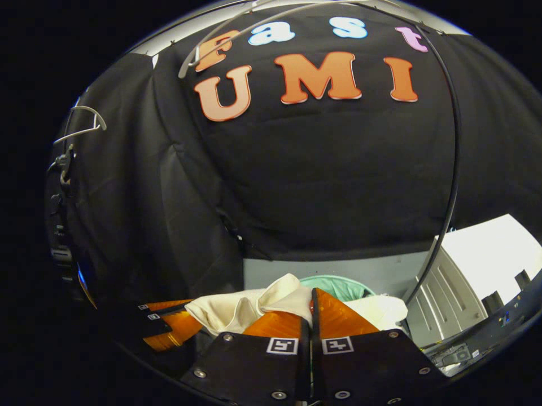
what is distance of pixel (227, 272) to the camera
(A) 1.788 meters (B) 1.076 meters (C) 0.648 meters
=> (B) 1.076 meters
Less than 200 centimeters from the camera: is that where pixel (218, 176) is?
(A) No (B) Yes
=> (B) Yes
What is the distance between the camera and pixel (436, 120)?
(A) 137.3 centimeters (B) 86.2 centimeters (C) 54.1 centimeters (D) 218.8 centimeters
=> (C) 54.1 centimeters
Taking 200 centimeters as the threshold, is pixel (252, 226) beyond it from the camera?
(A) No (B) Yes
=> (A) No
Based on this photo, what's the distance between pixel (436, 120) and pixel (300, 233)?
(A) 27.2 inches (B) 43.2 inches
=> (B) 43.2 inches
